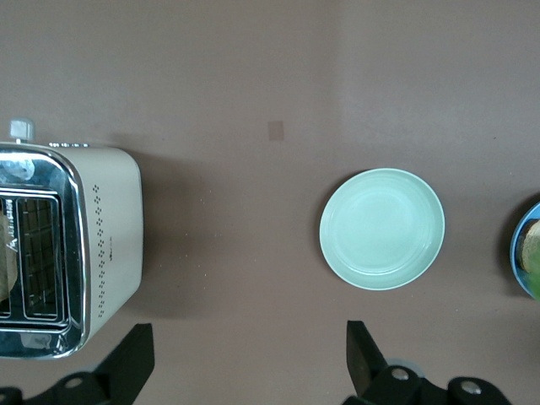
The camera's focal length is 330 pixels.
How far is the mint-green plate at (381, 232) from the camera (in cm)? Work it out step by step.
Real size ≈ 19.9 cm
Opposite edges: (320, 229), (444, 229)
Apparent size = 444 - 320 = 124 px
Depth = focal length × real size / apparent size = 330 × 19.9 / 124 = 53.0 cm
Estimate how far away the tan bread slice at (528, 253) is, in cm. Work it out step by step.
Real size ≈ 8.3 cm
Opposite edges: (528, 221), (528, 272)
Apparent size = 272 - 221 = 51 px
Depth = focal length × real size / apparent size = 330 × 8.3 / 51 = 53.7 cm
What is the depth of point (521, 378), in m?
0.588
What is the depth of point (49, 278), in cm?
40.2
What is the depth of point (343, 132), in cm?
51.2
